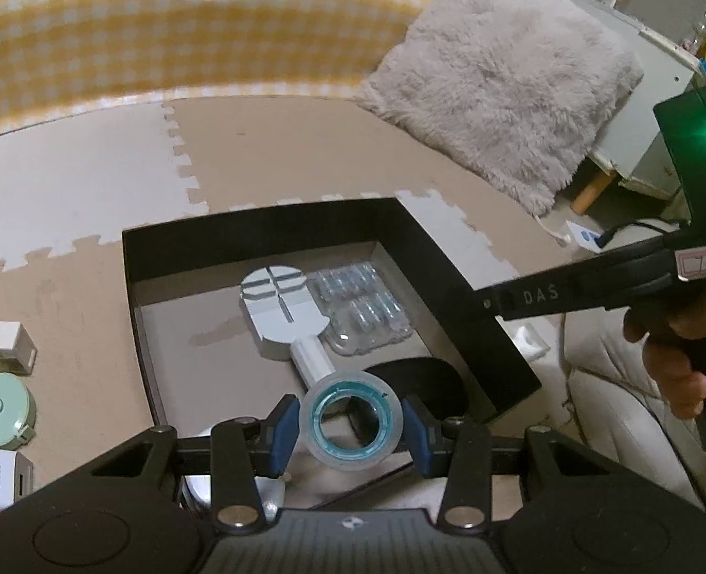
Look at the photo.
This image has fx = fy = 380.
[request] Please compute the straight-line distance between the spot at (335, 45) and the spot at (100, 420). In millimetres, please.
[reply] 582 millimetres.
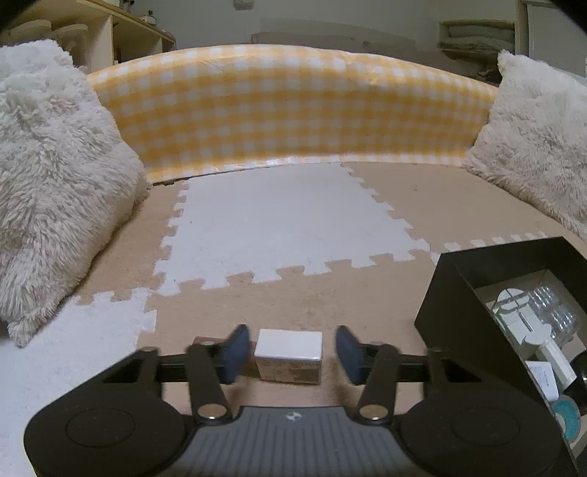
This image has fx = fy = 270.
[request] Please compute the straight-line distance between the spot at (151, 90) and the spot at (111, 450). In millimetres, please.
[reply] 466 millimetres.
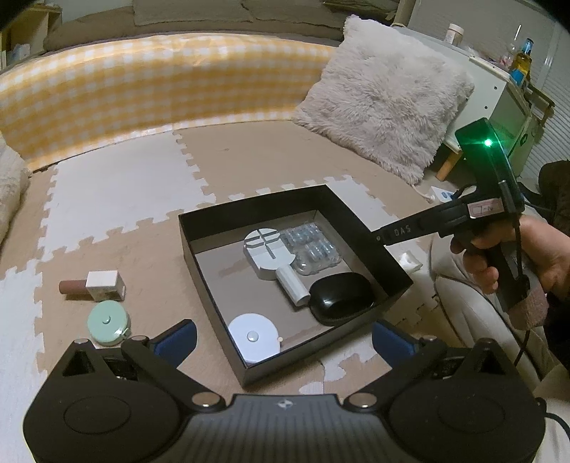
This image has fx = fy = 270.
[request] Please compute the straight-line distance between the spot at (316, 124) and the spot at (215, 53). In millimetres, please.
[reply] 307 millimetres.
